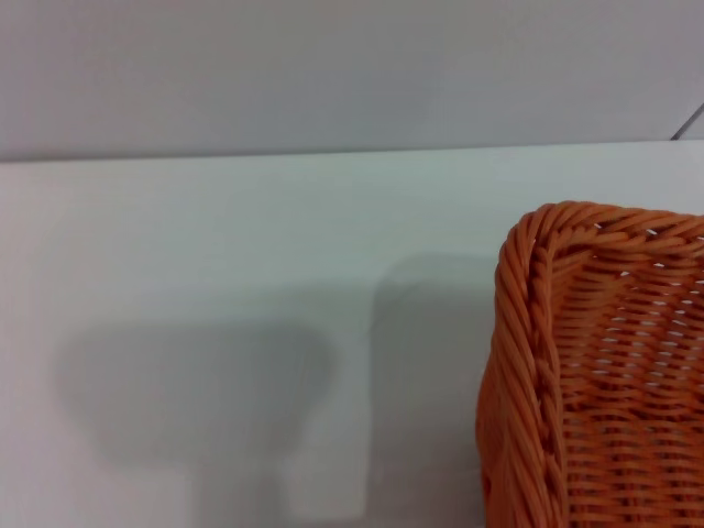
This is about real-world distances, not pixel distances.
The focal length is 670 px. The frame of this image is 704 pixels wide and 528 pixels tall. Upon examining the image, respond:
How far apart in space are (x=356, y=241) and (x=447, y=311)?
0.053 meters

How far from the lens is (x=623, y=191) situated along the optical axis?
1.193 feet

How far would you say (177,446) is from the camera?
0.829 feet

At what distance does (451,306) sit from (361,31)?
0.126 m

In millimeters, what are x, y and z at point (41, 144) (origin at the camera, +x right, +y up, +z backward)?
(-135, 55, -301)

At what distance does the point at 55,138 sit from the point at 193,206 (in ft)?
0.215

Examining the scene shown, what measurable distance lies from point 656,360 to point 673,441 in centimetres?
3.5

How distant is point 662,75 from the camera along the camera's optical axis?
0.337 metres

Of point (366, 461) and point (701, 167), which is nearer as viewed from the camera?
point (366, 461)

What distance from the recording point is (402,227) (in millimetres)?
324

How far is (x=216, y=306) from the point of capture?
0.285m

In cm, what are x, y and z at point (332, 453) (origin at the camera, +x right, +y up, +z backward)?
(-0.5, -7.3, -26.2)

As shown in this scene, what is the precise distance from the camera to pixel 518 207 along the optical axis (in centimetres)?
34.5

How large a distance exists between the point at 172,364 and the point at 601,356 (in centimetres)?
18.1

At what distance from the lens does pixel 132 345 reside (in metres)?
0.269

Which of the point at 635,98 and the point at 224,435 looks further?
the point at 635,98

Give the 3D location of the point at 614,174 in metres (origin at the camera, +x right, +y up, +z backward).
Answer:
(0.147, 0.051, -0.369)

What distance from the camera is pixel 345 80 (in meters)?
0.298

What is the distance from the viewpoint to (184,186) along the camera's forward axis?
1.025ft

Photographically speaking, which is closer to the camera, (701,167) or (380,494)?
(380,494)

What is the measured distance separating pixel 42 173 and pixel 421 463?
0.682 ft
